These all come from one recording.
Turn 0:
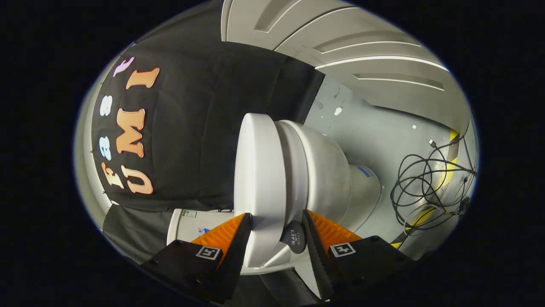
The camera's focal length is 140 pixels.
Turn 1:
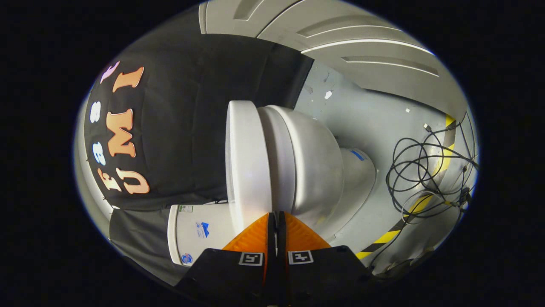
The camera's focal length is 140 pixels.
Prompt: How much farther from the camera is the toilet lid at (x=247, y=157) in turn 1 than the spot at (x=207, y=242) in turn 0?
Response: 4.7 centimeters

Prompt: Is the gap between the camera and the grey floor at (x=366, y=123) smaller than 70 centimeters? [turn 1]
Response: Yes

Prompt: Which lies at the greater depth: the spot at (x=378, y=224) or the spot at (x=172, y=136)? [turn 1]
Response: The spot at (x=172, y=136)

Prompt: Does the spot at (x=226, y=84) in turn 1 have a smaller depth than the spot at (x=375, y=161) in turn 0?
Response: No

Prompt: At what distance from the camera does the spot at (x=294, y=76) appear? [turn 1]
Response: 72.0 centimeters

